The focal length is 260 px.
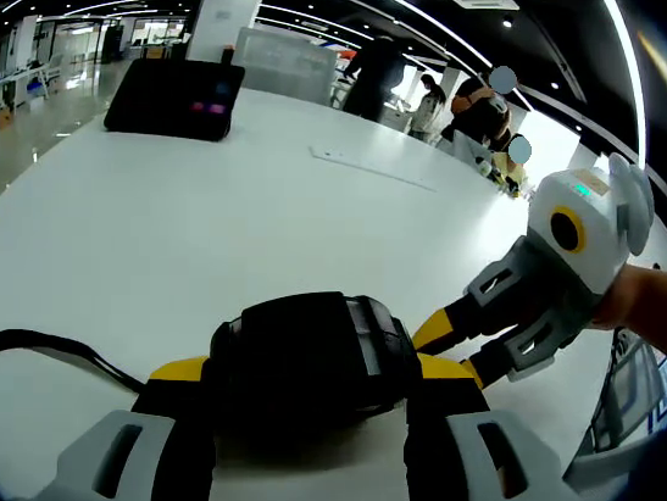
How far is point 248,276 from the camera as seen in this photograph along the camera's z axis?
0.654 feet

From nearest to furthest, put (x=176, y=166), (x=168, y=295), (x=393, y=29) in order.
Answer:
(x=168, y=295)
(x=176, y=166)
(x=393, y=29)

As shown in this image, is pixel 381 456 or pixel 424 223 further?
pixel 424 223

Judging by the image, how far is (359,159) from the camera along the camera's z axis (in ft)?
1.734

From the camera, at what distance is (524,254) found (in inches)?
5.68

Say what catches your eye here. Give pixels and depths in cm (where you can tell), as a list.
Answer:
- case [300,363]: 7.4 cm
- black cord [53,346]

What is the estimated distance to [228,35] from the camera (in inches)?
113.71

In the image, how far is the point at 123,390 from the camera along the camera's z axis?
9.3 centimetres

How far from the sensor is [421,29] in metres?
3.488

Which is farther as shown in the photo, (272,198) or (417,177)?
(417,177)

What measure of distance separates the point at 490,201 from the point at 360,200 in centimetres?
69.2

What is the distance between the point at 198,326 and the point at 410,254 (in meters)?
0.249

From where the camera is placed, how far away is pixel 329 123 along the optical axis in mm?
720

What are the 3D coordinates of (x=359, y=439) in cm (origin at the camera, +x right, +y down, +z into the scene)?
(1.8, 12.0, 13.1)

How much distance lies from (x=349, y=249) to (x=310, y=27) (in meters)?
6.817

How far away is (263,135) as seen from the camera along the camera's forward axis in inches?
17.71

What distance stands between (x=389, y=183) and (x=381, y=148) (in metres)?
0.269

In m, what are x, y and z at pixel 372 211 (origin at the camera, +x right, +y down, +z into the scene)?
(0.055, -0.055, 0.359)
